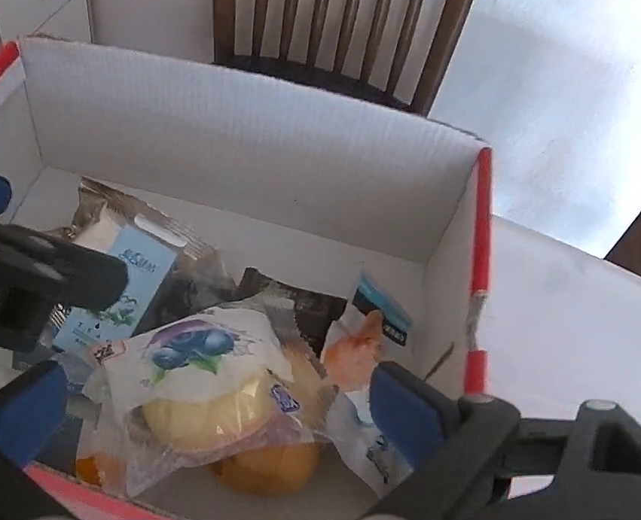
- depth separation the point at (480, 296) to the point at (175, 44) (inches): 34
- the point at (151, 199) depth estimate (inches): 14
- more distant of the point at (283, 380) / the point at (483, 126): point at (483, 126)
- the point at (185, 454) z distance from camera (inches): 8
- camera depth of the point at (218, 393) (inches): 8
